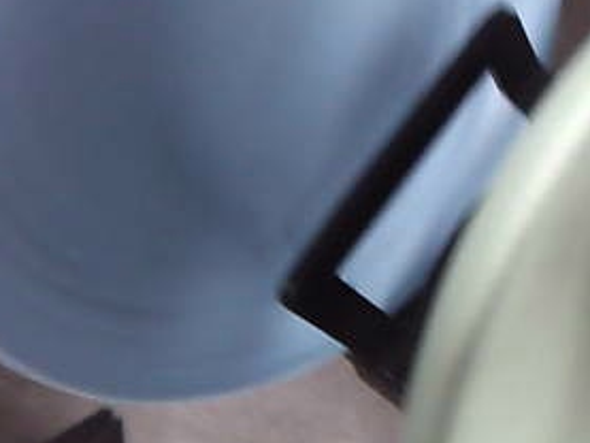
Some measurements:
* **the spot at (497, 441) vs the spot at (160, 69) closest:** the spot at (497, 441)
* **the spot at (446, 403) vs the spot at (533, 403) closest:** the spot at (446, 403)
* **lens-to-spot at (258, 169) distance:** 29.0 cm
* **true distance the spot at (497, 441) to the spot at (258, 169):** 15.2 cm
* **the spot at (544, 64) z distance from camera:** 29.6 cm
* **viewer distance to the spot at (203, 173):** 27.9 cm
